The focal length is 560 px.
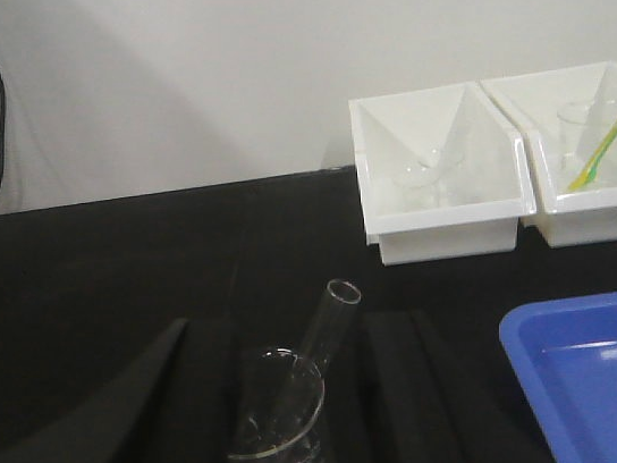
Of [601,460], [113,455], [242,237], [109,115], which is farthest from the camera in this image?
[109,115]

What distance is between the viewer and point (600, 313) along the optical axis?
0.420 m

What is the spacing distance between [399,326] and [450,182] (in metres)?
0.533

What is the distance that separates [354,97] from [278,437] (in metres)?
0.537

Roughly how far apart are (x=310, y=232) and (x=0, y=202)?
51.3 centimetres

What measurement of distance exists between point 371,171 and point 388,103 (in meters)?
0.181

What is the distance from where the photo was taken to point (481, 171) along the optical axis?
57.6 cm

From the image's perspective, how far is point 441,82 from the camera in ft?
2.401

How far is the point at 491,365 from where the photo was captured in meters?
0.428

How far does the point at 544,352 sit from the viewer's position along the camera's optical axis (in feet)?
1.395

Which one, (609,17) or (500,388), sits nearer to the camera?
(500,388)

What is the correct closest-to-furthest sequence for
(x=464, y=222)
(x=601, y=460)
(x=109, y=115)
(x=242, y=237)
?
(x=601, y=460), (x=464, y=222), (x=242, y=237), (x=109, y=115)

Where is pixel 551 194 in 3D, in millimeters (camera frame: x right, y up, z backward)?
(214, 32, -498)

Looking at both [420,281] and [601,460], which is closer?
[601,460]

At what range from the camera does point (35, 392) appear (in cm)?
49.3

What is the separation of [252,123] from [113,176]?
0.743ft

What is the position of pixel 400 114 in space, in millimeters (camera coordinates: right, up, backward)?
(115, 146, -694)

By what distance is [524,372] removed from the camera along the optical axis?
37.9 centimetres

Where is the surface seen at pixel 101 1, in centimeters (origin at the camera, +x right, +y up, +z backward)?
(-26.3, 29.2, -69.8)

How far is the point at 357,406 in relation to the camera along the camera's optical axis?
16.44 inches

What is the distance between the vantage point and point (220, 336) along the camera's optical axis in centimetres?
10.4

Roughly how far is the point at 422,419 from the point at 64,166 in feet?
2.733

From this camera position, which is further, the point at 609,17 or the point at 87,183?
the point at 87,183
